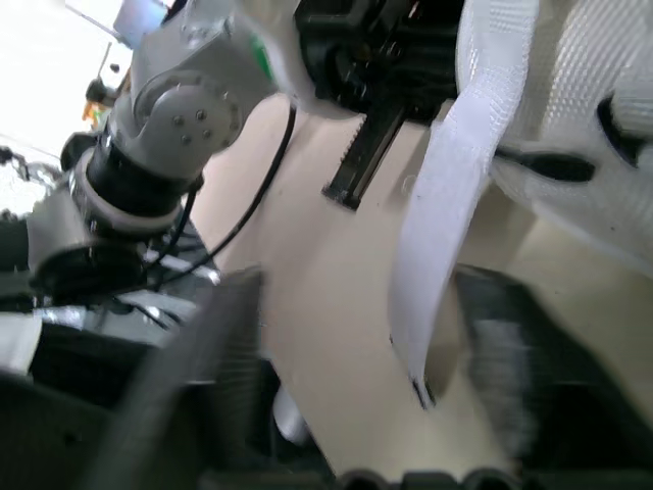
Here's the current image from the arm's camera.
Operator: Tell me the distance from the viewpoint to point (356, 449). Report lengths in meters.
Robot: ~0.157 m
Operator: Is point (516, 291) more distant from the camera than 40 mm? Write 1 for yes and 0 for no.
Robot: 1
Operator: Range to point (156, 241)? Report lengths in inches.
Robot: ~10.7 in
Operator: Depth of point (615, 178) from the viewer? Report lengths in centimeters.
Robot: ~7.2 cm
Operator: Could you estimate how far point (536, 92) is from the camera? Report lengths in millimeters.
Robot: ~74 mm
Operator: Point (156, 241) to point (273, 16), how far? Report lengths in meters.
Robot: ~0.188 m
